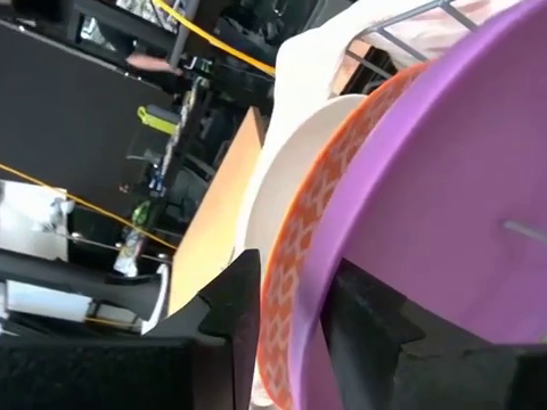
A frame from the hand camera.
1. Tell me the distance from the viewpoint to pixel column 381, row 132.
The depth is 9.8 centimeters.
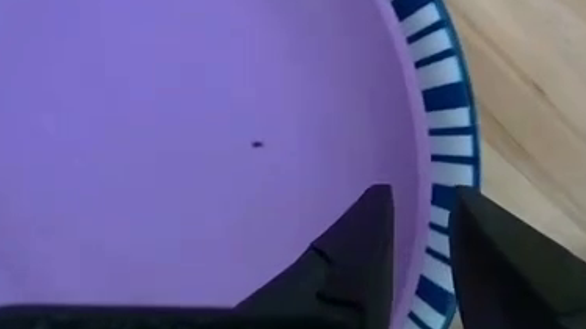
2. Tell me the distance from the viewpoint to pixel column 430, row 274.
The depth is 13.3 centimeters.
